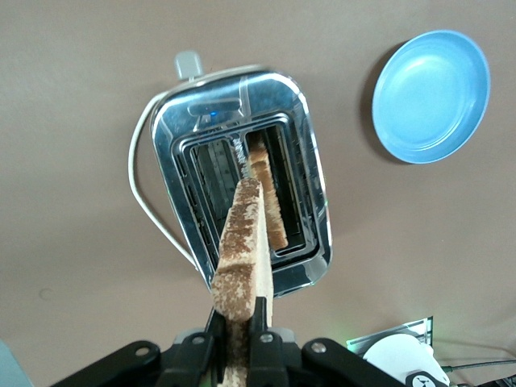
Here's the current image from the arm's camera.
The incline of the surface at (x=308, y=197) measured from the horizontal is 8 degrees.
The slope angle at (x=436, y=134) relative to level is 2 degrees.
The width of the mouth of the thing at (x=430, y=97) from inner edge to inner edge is 18.7 cm.
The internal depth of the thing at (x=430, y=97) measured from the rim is 1.5 cm.
